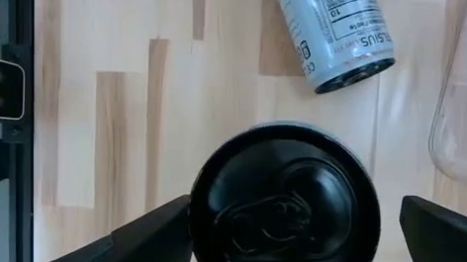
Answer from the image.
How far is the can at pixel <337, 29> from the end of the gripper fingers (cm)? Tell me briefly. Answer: From the end effector fingertips to the can at pixel <337, 29> it is 12.1 centimetres.
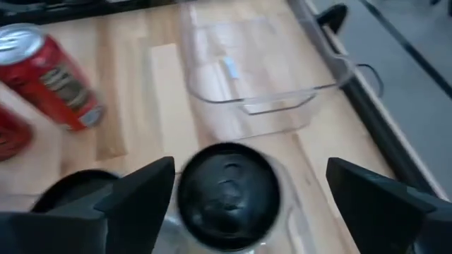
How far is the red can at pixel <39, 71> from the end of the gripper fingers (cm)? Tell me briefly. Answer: From the end effector fingertips to the red can at pixel <39, 71> it is 23.2 centimetres.
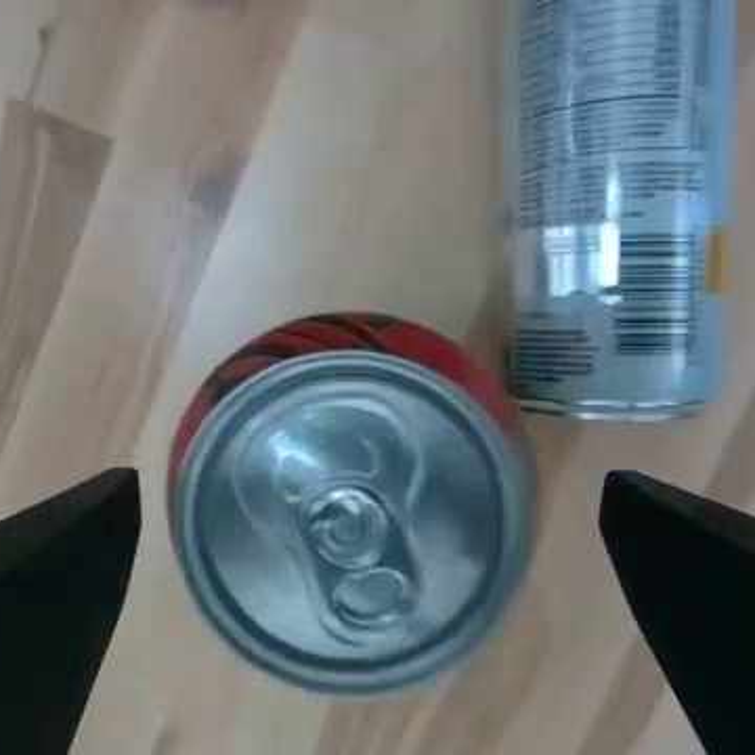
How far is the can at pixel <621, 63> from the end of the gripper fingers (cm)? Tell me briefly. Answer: From the end effector fingertips to the can at pixel <621, 63> it is 12.5 centimetres.
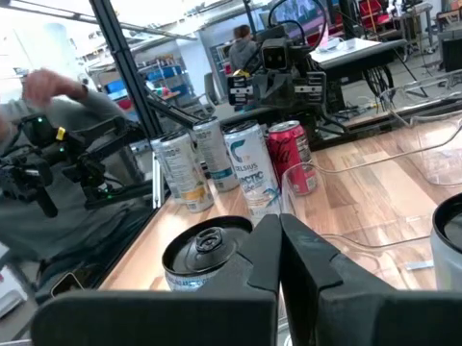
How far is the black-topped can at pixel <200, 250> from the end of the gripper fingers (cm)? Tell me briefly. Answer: From the end effector fingertips to the black-topped can at pixel <200, 250> it is 7.3 centimetres.
